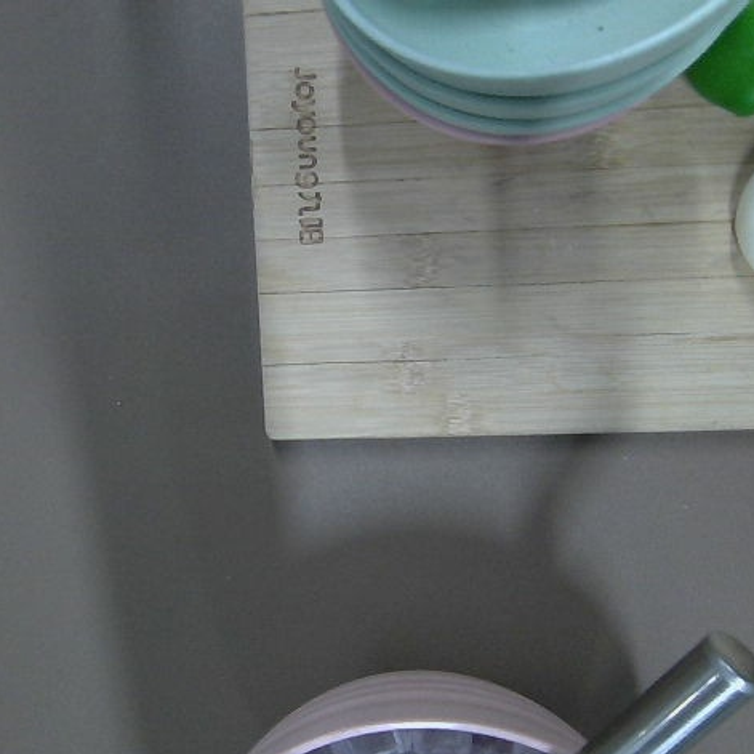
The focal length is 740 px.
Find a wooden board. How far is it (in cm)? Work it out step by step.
Position in the image: (562, 287)
Endpoints: (255, 219), (730, 219)
Size in the image = 730 - 255 = 475 px
True size ~ 19.4 cm
Distance = focal length * true size / size in the image = 740 * 19.4 / 475 = 30.2 cm
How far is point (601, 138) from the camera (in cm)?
29.8
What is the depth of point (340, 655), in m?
0.352
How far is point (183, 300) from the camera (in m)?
0.332
